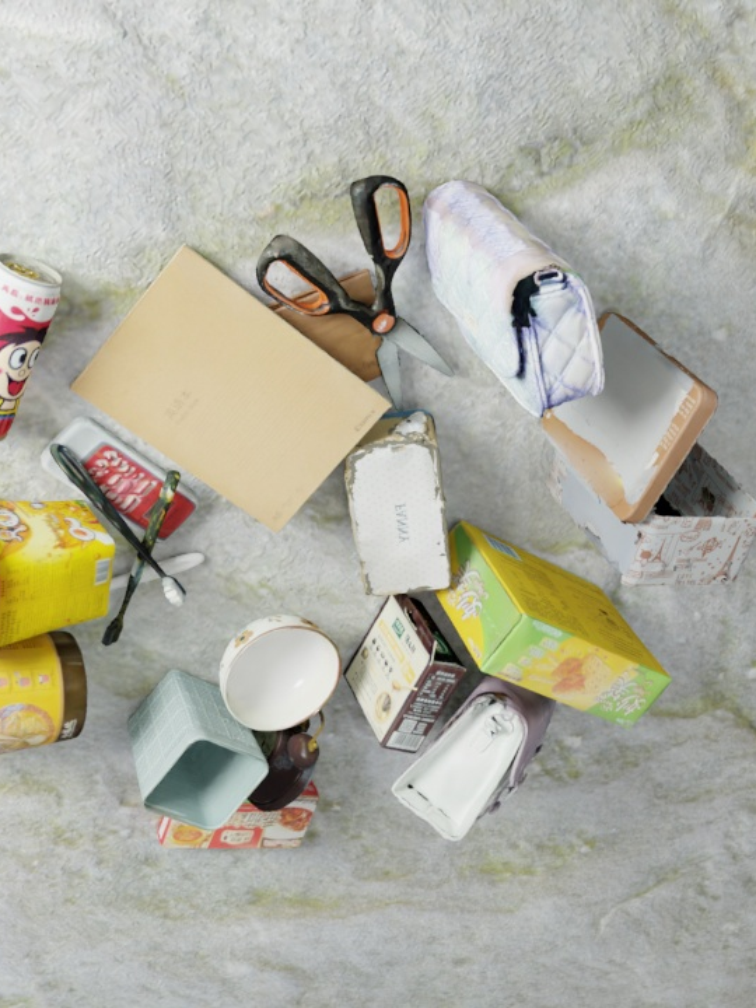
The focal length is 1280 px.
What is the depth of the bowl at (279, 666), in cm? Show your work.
Opposite edges: (218, 672), (341, 672)
Real span across the line of sight ≈ 11.4 cm
Apparent span = 341 − 218 = 123 px
Distance = focal length × real span / apparent span = 1280 × 11.4 / 123 = 118.6 cm
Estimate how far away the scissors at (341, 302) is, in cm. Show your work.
Opposite edges: (282, 233), (400, 408)
Real span across the line of sight ≈ 17.0 cm
Apparent span = √((400 − 282)² + (408 − 233)²) = 211 px
Distance = focal length × real span / apparent span = 1280 × 17.0 / 211 = 103.1 cm
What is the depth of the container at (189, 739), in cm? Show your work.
Opposite edges: (137, 707), (244, 802)
Real span across the line of sight ≈ 13.2 cm
Apparent span = √((244 − 137)² + (802 − 707)²) = 143 px
Distance = focal length × real span / apparent span = 1280 × 13.2 / 143 = 118.2 cm
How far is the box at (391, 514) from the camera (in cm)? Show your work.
Opposite edges: (385, 417), (407, 593)
Real span across the line of sight ≈ 15.8 cm
Apparent span = √((407 − 385)² + (593 − 417)²) = 177 px
Distance = focal length × real span / apparent span = 1280 × 15.8 / 177 = 114.3 cm
